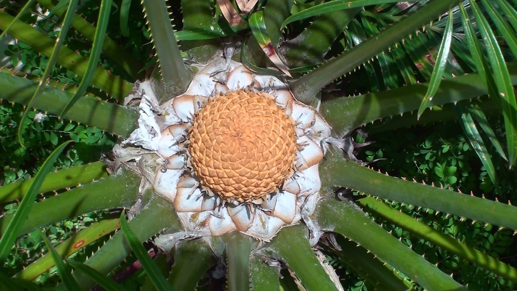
The brown cone near (242, 145) less wide than 30 cm?
(a) No (b) Yes
-> (b) Yes
What's the distance to the brown cone near (242, 145) from the camera position?
(a) 21 cm (b) 38 cm (c) 70 cm (d) 11 cm
-> (c) 70 cm
the depth at the dark green leaf near (438, 65)?
(a) 7 cm (b) 15 cm (c) 30 cm (d) 61 cm
-> (d) 61 cm
what's the real distance the dark green leaf near (438, 65) to the brown cone near (242, 145)
(a) 43 cm (b) 6 cm (c) 11 cm (d) 22 cm
-> (d) 22 cm
